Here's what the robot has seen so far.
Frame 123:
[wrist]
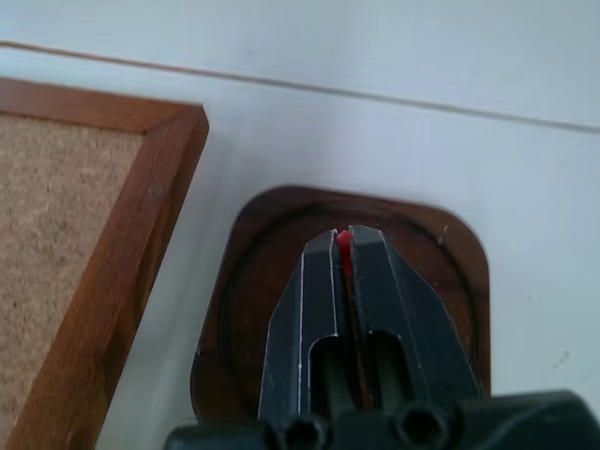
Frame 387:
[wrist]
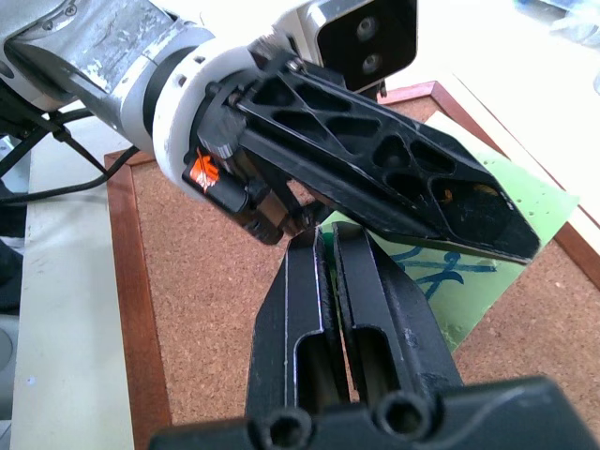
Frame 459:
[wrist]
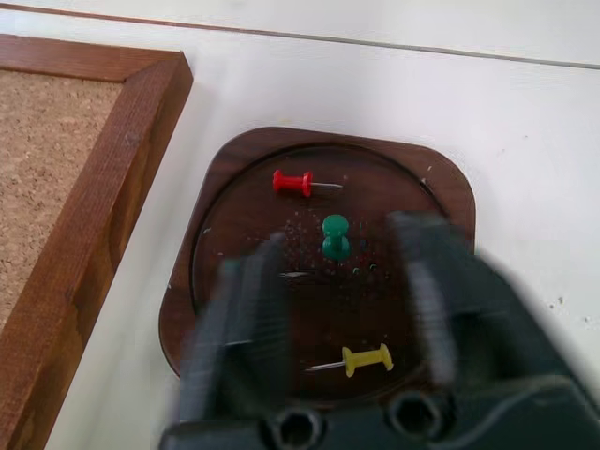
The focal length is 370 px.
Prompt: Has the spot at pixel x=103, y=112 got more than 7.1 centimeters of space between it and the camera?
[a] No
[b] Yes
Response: [b]

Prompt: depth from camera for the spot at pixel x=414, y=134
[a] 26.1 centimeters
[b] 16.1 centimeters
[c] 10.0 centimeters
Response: [b]

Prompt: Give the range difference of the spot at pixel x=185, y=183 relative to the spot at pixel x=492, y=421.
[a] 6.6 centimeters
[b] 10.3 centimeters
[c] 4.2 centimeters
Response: [b]

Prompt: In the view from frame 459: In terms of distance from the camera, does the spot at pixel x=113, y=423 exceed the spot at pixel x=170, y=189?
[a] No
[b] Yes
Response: [a]

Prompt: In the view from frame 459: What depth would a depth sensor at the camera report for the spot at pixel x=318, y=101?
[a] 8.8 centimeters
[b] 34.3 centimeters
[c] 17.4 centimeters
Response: [c]

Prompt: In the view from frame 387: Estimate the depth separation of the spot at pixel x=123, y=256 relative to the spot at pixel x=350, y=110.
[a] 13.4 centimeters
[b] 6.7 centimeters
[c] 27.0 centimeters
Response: [a]

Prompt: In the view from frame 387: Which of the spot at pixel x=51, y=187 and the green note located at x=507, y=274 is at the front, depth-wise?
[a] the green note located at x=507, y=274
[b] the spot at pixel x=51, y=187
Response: [a]

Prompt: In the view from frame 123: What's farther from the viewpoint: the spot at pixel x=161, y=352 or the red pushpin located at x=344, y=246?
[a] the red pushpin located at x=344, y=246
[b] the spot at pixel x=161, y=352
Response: [b]

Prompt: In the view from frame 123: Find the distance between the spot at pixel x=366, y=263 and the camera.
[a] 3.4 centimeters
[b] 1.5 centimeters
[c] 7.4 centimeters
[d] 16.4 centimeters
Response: [c]

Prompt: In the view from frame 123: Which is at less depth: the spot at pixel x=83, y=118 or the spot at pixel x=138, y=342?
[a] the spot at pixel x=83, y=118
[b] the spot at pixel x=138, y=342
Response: [b]

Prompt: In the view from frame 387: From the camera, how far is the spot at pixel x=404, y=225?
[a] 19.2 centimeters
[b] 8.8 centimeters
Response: [b]

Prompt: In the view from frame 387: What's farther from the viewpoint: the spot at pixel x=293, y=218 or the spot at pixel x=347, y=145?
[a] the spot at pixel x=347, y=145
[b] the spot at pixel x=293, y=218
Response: [b]

